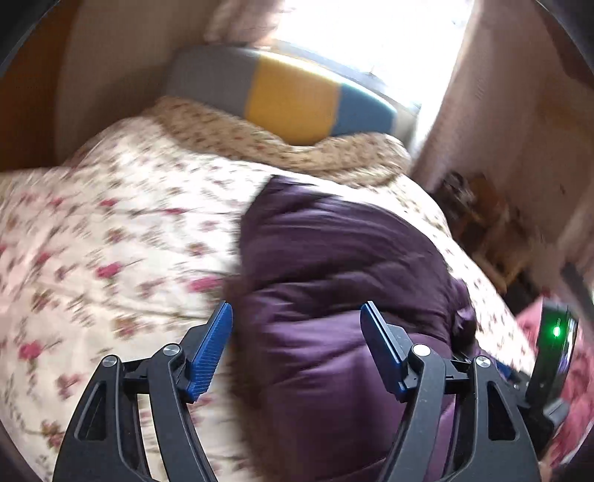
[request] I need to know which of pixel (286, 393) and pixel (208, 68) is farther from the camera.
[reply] Pixel (208, 68)
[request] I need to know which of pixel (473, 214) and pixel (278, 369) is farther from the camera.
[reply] Pixel (473, 214)
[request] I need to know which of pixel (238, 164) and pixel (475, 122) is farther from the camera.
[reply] Pixel (475, 122)
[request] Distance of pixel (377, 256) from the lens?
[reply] 160mm
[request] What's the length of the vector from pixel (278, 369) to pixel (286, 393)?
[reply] 15mm
